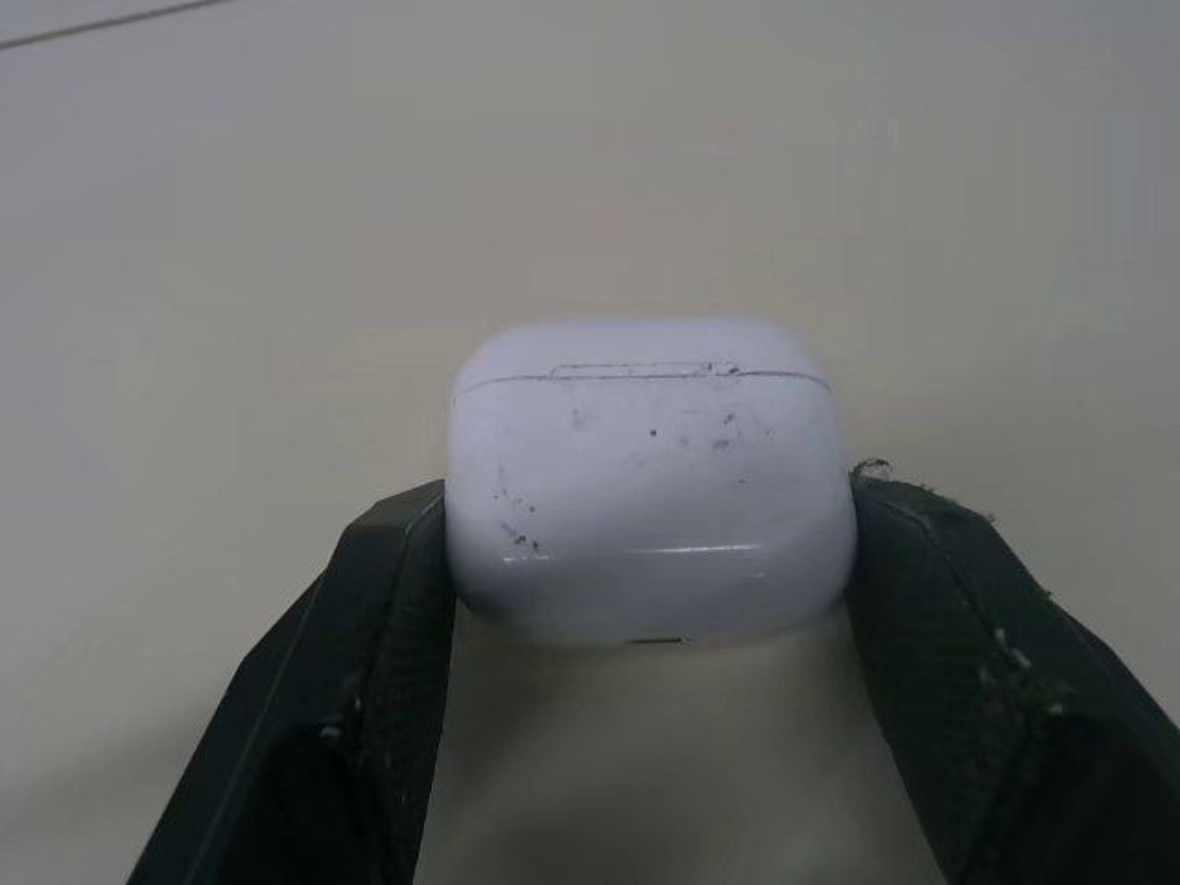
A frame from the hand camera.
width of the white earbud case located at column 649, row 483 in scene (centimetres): 4.7
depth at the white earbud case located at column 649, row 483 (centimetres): 8.1
